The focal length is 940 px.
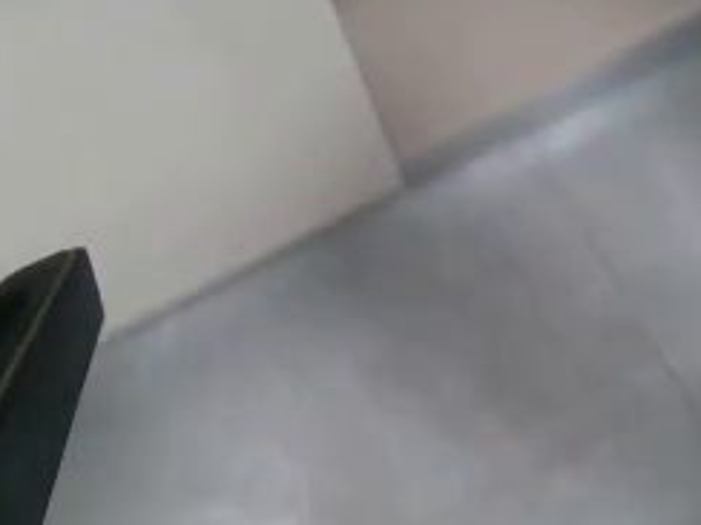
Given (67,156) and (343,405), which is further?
(343,405)

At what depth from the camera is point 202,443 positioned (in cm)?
77.0

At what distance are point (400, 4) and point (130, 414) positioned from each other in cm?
40.2

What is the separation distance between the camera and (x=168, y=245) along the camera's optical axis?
70.3cm

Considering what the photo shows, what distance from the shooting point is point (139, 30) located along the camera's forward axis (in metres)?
0.502

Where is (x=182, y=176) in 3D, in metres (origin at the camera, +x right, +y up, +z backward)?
(-0.111, 0.056, -0.633)

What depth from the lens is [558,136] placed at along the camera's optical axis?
0.788m

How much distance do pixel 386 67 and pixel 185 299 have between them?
0.831 feet

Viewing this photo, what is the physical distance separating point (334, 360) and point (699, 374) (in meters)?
0.290

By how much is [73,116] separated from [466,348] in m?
0.364

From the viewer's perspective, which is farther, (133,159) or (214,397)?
(214,397)

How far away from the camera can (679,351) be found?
2.399 ft

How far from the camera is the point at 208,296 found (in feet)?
2.614

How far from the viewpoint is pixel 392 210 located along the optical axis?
79.2cm

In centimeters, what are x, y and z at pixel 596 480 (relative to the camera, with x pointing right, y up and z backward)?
(19.1, -17.0, -71.4)

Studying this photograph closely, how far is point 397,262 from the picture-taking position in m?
0.780

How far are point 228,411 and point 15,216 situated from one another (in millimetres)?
260

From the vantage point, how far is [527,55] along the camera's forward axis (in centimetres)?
74.1

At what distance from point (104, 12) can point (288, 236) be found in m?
0.322

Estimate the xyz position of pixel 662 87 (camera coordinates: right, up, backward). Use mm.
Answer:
(261, 145, -785)

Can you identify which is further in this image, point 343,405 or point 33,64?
point 343,405
